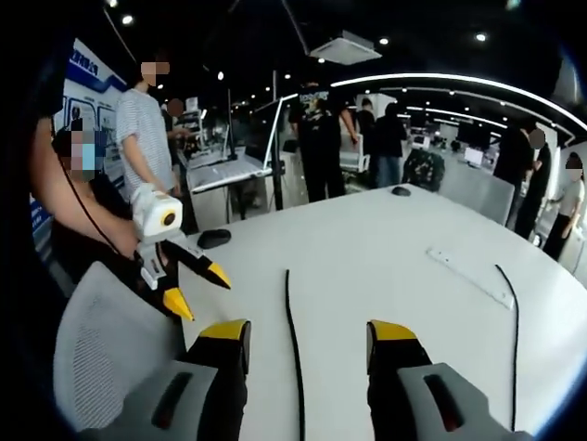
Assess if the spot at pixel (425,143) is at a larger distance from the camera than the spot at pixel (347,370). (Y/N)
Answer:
Y.
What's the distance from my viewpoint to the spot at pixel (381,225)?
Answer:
22.7 inches.
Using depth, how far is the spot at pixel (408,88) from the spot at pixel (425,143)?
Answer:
61.9 inches.
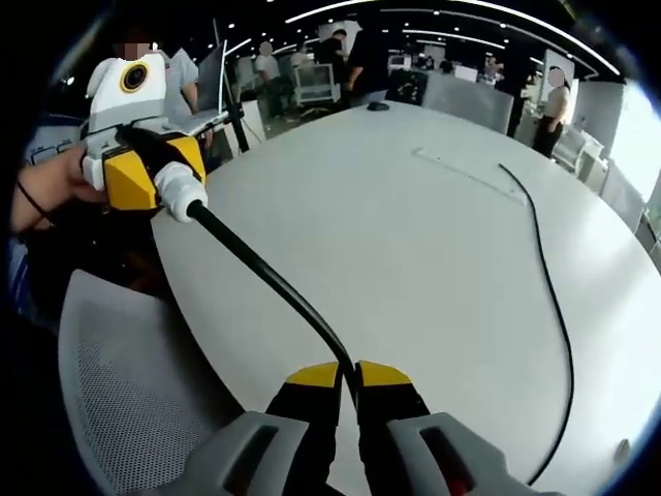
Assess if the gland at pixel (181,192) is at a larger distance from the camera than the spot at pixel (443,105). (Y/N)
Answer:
N.
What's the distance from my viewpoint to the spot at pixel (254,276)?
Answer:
11.1 inches.
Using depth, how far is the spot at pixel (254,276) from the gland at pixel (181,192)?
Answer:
8.7 inches.
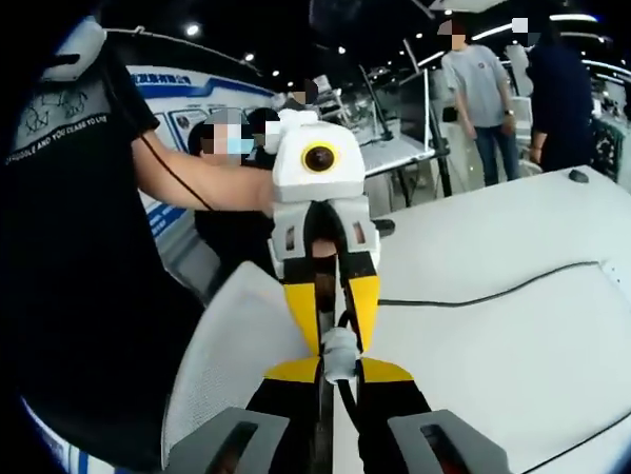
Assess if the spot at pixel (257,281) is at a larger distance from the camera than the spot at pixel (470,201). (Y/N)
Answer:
N.
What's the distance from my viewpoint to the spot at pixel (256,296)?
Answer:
14.6 inches.
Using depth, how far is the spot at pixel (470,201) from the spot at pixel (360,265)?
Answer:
22.1 inches.
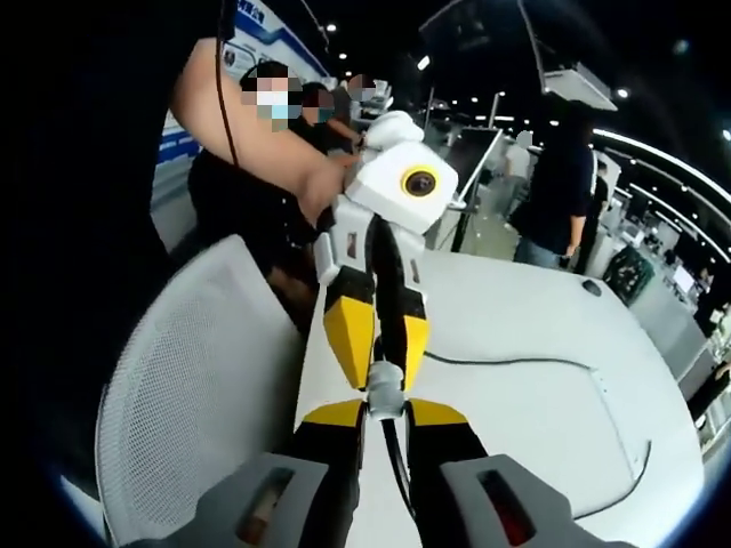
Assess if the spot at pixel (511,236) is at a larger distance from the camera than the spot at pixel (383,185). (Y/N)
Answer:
Y.
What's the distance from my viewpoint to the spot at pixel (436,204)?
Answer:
6.5 inches.
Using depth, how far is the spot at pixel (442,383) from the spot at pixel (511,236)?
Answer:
141.7 inches.
